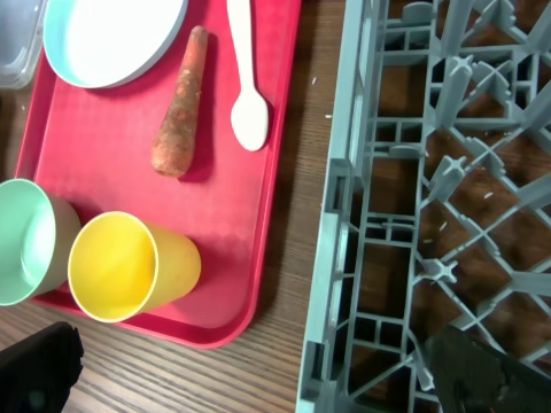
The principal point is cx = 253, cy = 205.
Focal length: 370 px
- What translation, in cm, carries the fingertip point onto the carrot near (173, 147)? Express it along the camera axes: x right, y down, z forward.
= (-6.6, -8.3, 21.4)
